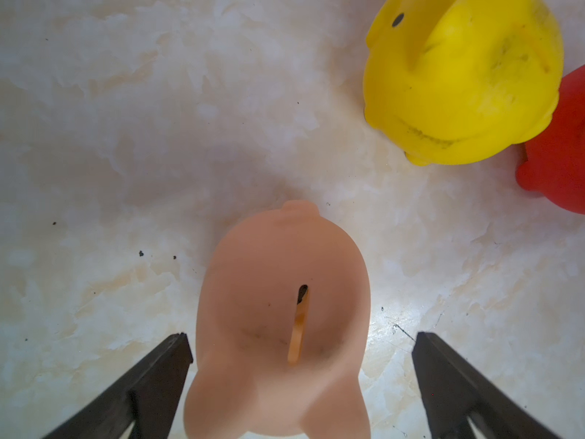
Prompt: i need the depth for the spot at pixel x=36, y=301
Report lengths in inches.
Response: around 8 inches

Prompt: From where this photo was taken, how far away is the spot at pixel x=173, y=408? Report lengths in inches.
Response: around 4 inches

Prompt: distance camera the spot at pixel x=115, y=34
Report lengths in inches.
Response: around 8 inches

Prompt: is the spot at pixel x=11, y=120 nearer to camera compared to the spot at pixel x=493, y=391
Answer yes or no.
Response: no

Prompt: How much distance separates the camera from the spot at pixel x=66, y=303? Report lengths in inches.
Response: around 8 inches

